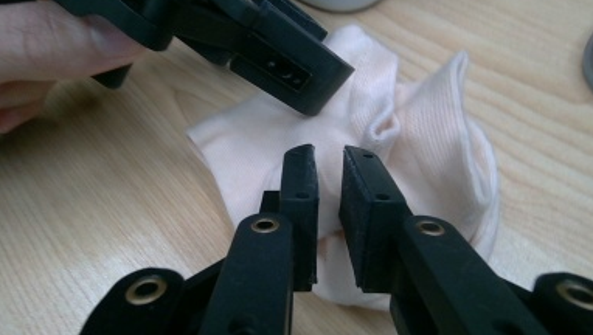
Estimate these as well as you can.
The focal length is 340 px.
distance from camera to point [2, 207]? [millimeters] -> 141 mm.
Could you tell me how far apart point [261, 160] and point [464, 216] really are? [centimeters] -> 6.4 cm.
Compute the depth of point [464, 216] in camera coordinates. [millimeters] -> 92 mm.
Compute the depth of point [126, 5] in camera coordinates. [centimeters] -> 6.6 cm.
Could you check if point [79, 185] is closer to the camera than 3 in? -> No.
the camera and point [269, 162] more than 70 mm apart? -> Yes.
